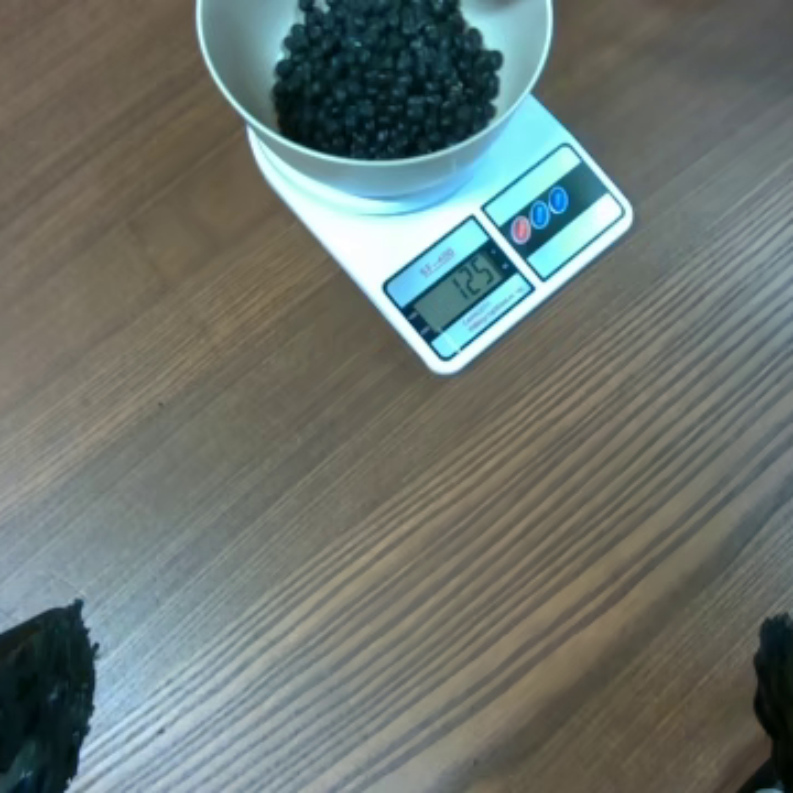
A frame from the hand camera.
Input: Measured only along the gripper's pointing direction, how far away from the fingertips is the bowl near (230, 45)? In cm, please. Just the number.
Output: 32
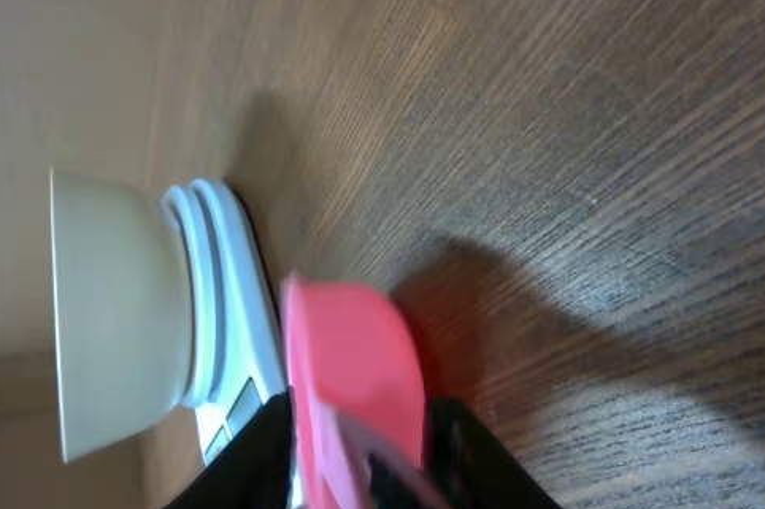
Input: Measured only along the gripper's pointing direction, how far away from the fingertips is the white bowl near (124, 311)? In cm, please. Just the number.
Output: 14
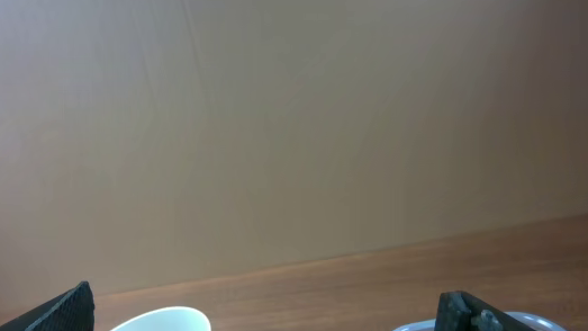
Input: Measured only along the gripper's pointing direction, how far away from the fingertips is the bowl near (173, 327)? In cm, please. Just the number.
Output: 27
